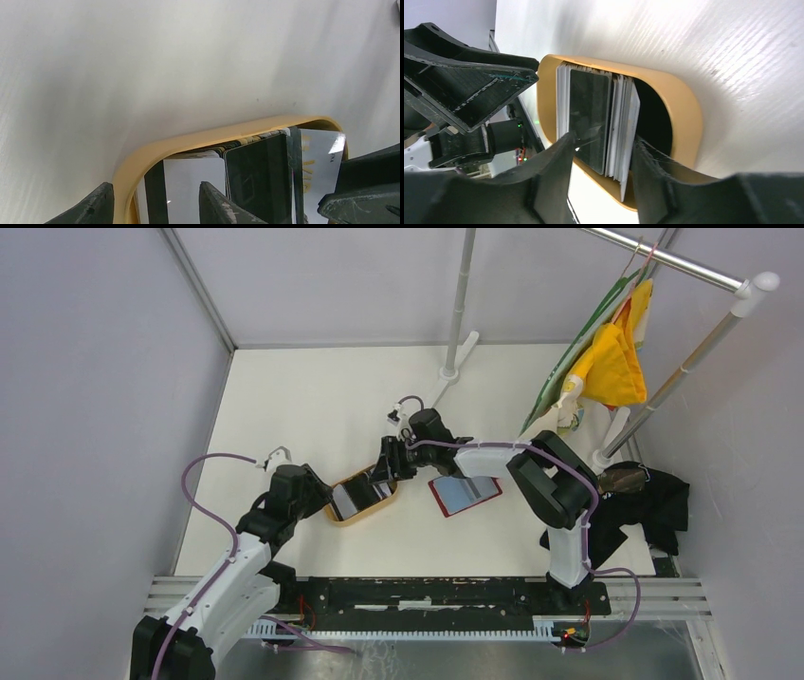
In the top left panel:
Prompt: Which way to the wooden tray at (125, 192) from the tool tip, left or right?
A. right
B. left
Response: B. left

